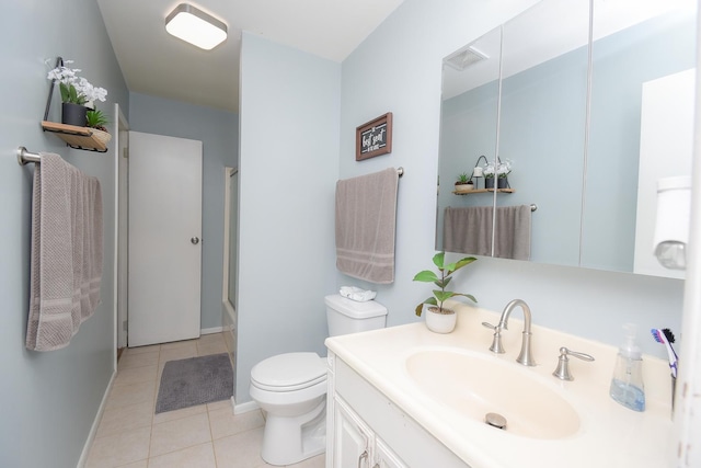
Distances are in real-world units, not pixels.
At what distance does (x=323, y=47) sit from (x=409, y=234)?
1.40m

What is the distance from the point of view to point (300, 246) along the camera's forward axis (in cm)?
202

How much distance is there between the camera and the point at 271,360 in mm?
1630

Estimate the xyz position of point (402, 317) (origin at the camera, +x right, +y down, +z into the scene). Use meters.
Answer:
(0.27, 0.43, 1.53)

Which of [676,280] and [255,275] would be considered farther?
[255,275]

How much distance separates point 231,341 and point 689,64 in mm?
3026

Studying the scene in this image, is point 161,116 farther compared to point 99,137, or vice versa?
point 161,116

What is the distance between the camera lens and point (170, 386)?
7.14 feet

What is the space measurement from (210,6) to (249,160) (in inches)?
32.5

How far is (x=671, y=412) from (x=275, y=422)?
1.49 meters

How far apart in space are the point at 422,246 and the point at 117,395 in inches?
91.0

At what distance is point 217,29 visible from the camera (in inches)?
66.9

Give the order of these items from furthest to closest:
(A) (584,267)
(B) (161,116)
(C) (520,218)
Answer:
(B) (161,116), (C) (520,218), (A) (584,267)

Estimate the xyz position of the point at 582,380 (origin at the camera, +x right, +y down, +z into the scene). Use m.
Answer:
(0.63, 0.40, 0.81)

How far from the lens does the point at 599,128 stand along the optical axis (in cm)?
80

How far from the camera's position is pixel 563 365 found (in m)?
0.82

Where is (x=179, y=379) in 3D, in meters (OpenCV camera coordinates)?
(-1.32, 1.12, 2.27)

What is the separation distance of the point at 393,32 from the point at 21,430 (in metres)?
2.16

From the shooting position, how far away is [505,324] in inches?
35.7

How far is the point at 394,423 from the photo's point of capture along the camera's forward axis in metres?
0.74

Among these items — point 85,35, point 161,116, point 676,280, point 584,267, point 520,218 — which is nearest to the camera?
point 676,280

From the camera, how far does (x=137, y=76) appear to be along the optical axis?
249 centimetres

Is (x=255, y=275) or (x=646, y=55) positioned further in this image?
(x=255, y=275)
